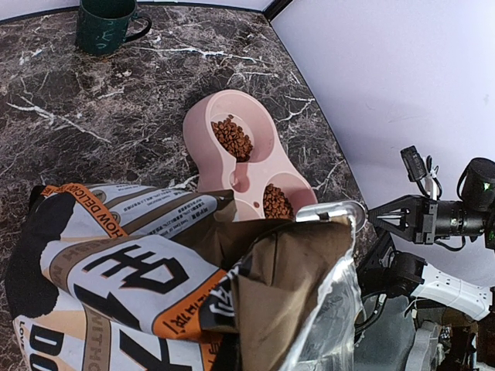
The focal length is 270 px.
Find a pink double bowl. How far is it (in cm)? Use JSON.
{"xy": [268, 165], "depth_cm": 41.4}
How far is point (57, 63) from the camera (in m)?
0.30
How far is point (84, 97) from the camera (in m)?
0.32
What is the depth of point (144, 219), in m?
0.17
